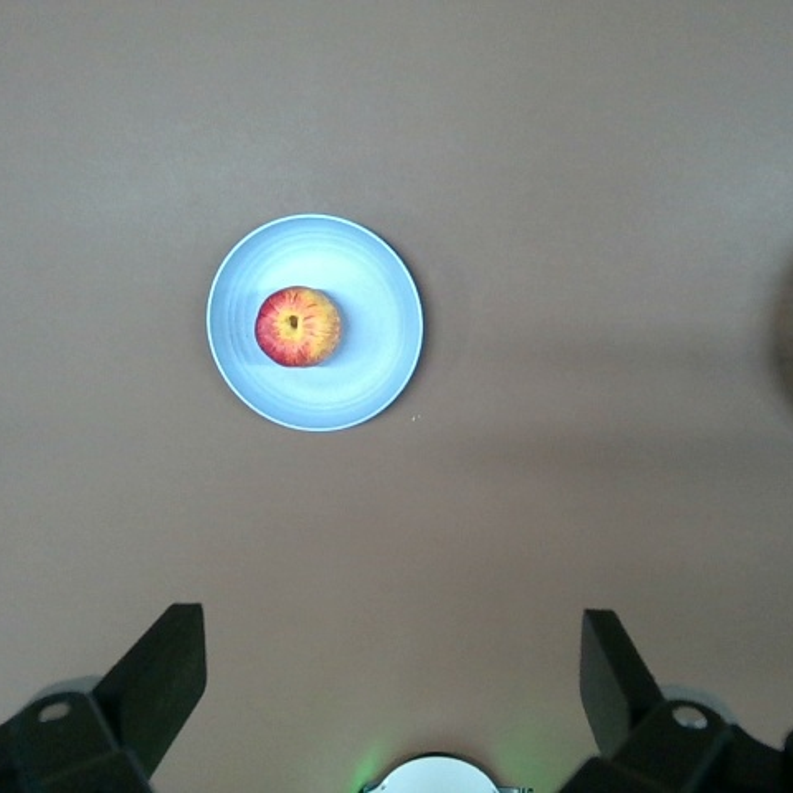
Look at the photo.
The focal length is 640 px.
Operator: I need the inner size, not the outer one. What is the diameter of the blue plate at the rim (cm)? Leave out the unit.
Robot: 19
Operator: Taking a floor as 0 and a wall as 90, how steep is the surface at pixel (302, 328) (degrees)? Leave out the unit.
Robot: 6
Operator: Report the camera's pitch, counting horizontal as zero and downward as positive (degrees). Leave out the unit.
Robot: 78
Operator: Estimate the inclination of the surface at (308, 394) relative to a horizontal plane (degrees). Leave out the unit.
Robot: 13
